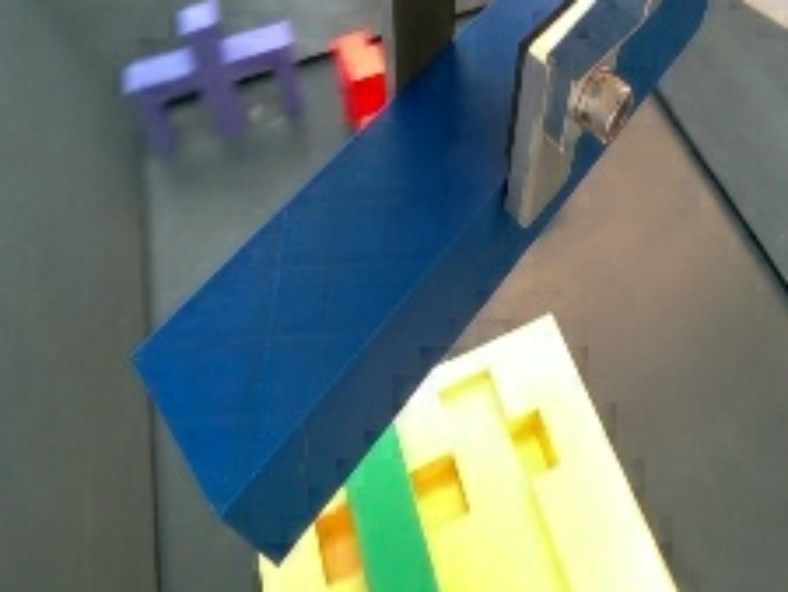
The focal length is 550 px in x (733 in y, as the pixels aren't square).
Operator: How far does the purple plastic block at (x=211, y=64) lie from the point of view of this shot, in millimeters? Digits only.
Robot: 527
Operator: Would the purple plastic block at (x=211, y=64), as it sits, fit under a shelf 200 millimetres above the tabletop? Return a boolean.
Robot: True
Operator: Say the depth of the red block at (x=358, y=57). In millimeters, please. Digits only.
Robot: 483
